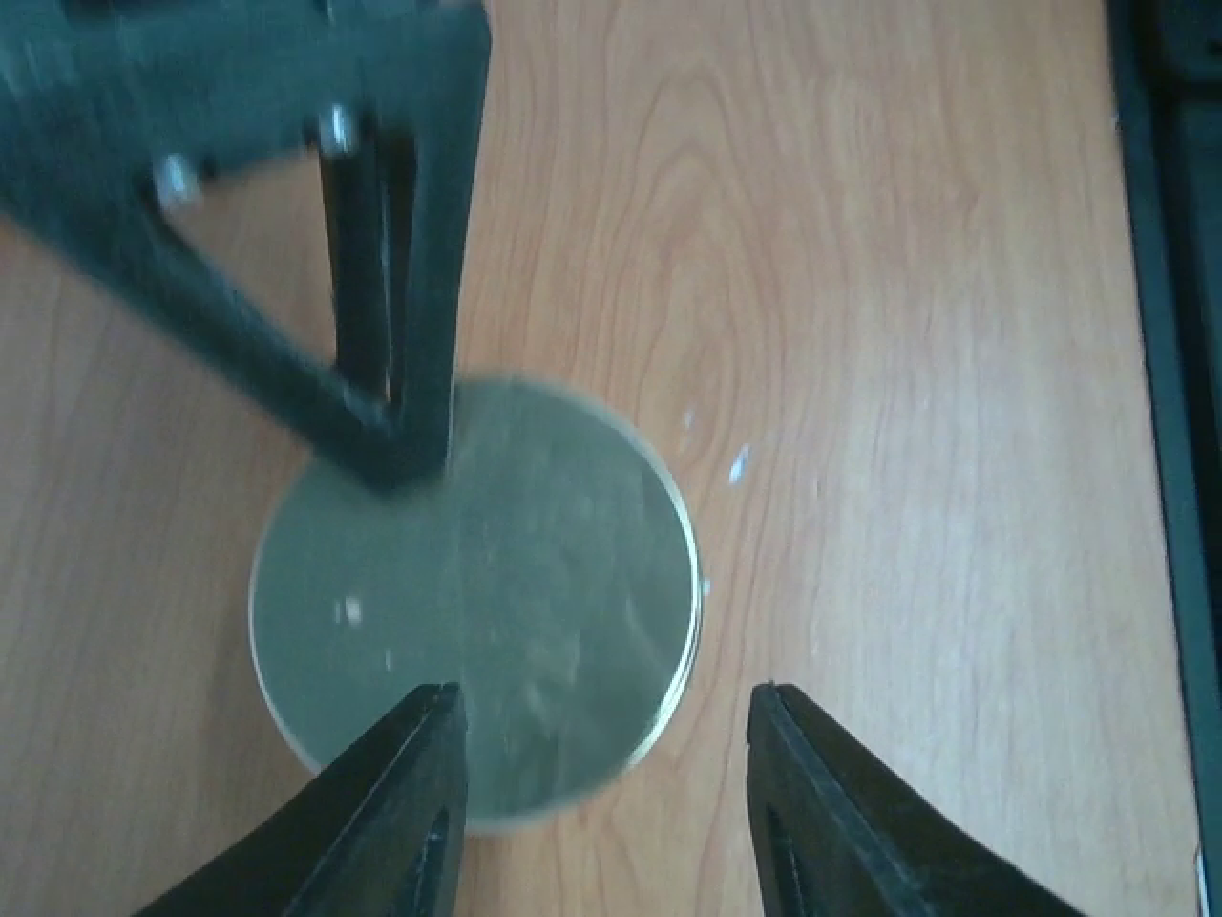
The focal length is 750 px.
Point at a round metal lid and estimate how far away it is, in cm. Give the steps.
Pixel: (531, 577)
Endpoints: (279, 723), (681, 502)
Span in the image = sqrt((681 - 279)**2 + (723 - 502)**2) = 459 px
Physical span ~ 8.1 cm
Distance = focal length * physical span / span in the image = 750 * 8.1 / 459 = 13.2 cm
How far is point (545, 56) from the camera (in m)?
0.246
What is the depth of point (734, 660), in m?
0.196
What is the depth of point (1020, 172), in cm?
23.0
